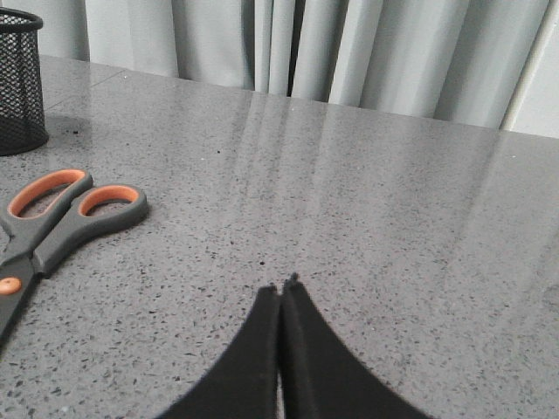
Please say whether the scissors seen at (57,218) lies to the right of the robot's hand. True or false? False.
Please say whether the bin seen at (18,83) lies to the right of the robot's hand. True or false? False.
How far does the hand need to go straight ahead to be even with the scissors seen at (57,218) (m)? 0.139 m.
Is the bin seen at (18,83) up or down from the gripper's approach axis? Up.
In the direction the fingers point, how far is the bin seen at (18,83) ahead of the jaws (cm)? 24.2 cm.
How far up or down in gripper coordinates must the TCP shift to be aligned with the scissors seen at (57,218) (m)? Down by 0.029 m.
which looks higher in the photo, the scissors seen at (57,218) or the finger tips The scissors seen at (57,218).
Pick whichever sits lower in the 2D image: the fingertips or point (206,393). Point (206,393).
